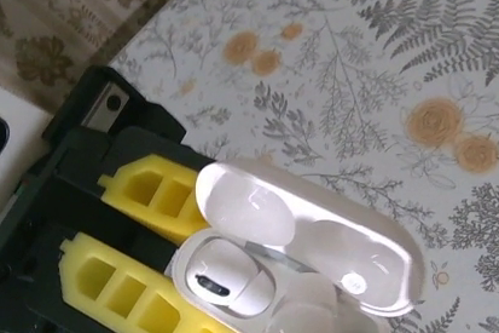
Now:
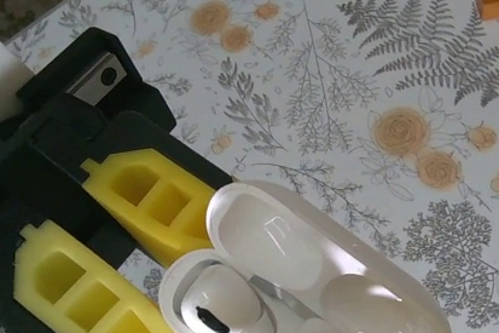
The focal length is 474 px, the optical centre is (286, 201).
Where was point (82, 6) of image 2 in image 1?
[129, 60]
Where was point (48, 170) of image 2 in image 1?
[79, 196]
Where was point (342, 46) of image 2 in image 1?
[366, 50]
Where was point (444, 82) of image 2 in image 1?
[472, 66]
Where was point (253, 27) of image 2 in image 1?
[280, 48]
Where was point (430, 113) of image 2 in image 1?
[462, 98]
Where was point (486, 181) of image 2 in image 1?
out of view
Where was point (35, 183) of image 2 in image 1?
[69, 209]
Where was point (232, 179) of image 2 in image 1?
moved
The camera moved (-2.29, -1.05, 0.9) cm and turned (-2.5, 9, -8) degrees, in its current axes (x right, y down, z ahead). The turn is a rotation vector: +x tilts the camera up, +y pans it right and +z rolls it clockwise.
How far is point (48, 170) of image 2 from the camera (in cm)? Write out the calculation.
In image 1: (79, 196)
Lens distortion: small
With the camera's turn undone = (79, 196) rotated by (2.5, -9, 8) degrees = (-13, 137)
Disparity in x = -13 - 48 = -61 px
Pixels from centre = -13 - 286 = -299 px
Depth = (focal length * move right - pixels from centre * move ahead) / disparity = (474 * (-2.29) - (-299) * 0.9) / (-61) = (-1085.46 - (-269.1)) / (-61) = -816.36 / (-61) = 13.4 cm
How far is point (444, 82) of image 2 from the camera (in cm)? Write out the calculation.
In image 1: (472, 66)
Lens distortion: small
With the camera's turn undone = (472, 66) rotated by (2.5, -9, 8) degrees = (410, 72)
Disparity in x = 410 - 444 = -34 px
Pixels from centre = 410 - 286 = 124 px
Depth = (focal length * move right - pixels from centre * move ahead) / disparity = (474 * (-2.29) - 124 * 0.9) / (-34) = (-1085.46 - 111.6) / (-34) = -1197.06 / (-34) = 35.2 cm
